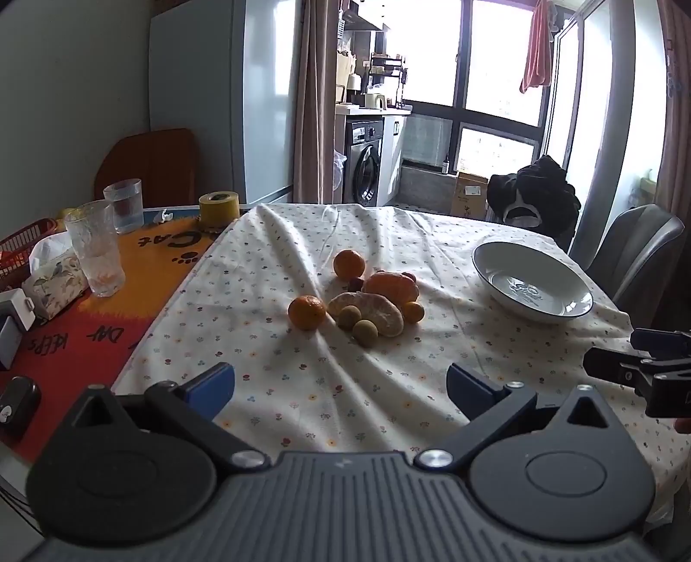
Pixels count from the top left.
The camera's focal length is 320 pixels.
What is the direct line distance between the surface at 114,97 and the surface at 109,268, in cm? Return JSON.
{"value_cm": 104.0}

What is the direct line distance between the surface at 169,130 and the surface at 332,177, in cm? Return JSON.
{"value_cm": 78.1}

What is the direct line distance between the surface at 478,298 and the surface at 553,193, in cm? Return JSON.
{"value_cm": 107.7}

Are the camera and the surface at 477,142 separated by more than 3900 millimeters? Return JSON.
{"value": false}

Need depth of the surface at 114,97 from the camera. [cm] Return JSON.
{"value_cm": 85.3}

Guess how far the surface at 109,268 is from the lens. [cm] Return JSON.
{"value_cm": 36.2}

